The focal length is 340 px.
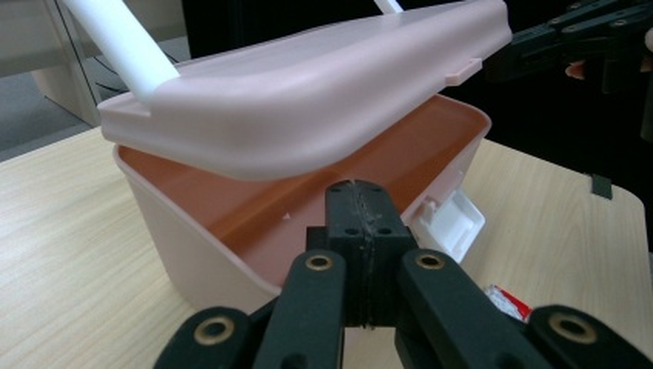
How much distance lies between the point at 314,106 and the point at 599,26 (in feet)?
0.716

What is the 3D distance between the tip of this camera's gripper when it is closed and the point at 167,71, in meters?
0.083

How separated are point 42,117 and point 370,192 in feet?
6.759

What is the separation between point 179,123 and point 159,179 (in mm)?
139

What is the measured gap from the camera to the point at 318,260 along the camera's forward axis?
0.232 feet

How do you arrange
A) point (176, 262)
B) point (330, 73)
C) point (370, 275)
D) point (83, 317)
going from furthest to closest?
point (83, 317), point (176, 262), point (330, 73), point (370, 275)

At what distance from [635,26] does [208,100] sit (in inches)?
9.78

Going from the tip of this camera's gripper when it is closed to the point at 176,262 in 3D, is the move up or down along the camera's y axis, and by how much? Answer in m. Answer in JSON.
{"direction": "down", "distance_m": 0.041}

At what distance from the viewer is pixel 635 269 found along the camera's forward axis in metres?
0.314

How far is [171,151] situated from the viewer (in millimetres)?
129

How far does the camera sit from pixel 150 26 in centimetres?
147.5

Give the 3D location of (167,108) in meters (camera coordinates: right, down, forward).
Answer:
(-0.051, -0.024, 0.107)

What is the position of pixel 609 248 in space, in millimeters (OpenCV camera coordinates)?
(284, 64, 333)

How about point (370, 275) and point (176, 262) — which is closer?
point (370, 275)

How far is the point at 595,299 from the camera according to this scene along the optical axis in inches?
11.22

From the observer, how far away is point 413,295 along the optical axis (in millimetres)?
64

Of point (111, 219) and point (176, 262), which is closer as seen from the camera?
point (176, 262)

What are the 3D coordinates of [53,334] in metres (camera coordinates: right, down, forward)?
(-0.187, 0.103, 0.228)

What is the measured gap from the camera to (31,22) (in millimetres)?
1215

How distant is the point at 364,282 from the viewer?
7.7 cm

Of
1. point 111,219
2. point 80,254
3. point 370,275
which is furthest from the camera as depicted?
point 111,219

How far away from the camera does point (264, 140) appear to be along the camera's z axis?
99 mm

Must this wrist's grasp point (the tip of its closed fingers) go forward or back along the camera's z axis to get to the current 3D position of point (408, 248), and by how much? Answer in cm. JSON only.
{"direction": "back", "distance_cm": 3.7}

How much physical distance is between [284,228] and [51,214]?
0.218 metres

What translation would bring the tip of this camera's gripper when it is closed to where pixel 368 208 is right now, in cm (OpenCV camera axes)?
(0.2, -0.1, -2.4)

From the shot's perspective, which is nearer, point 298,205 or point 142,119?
point 142,119
